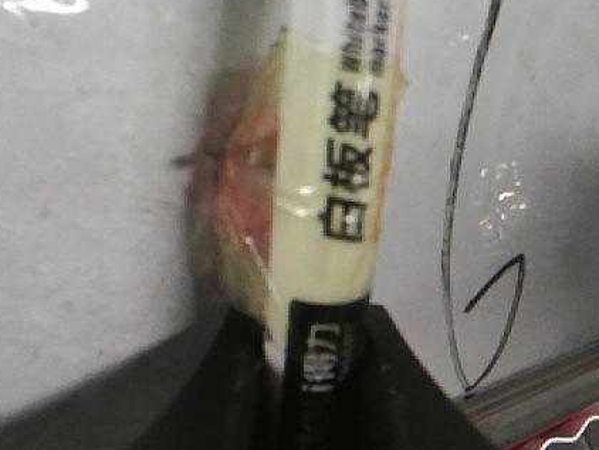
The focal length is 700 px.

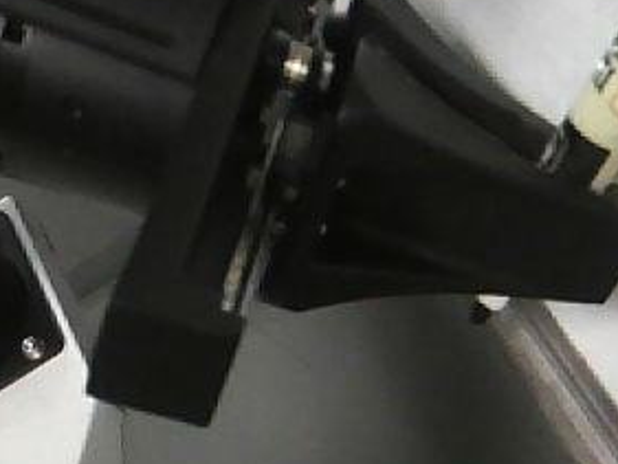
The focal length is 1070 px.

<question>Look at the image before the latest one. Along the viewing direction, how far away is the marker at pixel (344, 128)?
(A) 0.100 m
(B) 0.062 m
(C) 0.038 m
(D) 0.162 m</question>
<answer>(A) 0.100 m</answer>
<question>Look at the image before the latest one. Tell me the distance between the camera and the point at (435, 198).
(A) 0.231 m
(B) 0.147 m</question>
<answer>(B) 0.147 m</answer>
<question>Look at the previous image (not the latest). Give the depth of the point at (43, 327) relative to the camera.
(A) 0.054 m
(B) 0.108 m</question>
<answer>(B) 0.108 m</answer>
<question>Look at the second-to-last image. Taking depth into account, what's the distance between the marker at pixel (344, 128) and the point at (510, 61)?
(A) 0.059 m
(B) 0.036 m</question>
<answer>(A) 0.059 m</answer>
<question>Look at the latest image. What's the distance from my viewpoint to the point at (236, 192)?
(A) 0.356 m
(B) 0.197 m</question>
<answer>(B) 0.197 m</answer>
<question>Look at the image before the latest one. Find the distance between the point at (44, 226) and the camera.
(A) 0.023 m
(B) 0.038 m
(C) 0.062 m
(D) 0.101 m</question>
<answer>(D) 0.101 m</answer>
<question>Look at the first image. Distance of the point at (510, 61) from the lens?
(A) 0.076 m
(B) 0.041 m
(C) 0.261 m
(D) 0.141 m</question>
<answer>(D) 0.141 m</answer>
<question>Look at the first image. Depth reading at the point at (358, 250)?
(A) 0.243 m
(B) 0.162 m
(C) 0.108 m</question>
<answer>(C) 0.108 m</answer>
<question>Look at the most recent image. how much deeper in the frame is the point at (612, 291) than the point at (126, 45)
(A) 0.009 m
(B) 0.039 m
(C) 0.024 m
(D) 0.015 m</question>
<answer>(B) 0.039 m</answer>
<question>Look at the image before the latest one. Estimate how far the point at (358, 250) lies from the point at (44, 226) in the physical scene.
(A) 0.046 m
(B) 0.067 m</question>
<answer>(A) 0.046 m</answer>
